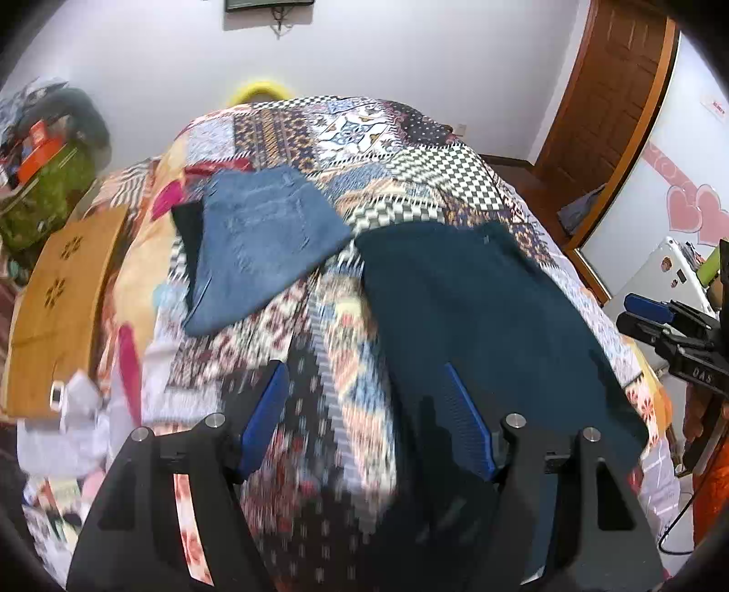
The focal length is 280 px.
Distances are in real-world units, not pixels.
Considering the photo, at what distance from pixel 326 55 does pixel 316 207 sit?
120.3 cm

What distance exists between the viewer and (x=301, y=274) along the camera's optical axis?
0.324m

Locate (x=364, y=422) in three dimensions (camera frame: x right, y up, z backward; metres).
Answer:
(0.000, -0.092, -0.186)

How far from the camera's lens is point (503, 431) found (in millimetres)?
66

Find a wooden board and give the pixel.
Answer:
(59,310)

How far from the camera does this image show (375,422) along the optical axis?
0.610 ft

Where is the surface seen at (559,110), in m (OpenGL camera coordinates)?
(1.528, 1.439, -1.438)

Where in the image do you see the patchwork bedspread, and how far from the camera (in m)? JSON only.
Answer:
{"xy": [346, 137], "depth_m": 0.590}

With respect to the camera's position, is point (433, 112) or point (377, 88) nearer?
point (377, 88)

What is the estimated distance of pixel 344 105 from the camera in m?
0.630

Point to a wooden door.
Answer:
(611, 86)

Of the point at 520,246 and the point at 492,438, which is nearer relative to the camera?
the point at 492,438

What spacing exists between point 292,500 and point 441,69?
6.012 ft

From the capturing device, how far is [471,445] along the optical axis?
7.1cm

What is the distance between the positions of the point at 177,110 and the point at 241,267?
4.185 feet

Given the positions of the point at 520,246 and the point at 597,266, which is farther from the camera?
the point at 597,266

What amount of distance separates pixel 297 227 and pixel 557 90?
2.410 m

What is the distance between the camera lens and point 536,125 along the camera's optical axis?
1665 millimetres

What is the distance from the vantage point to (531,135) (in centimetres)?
174.1

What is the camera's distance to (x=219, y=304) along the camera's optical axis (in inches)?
12.49
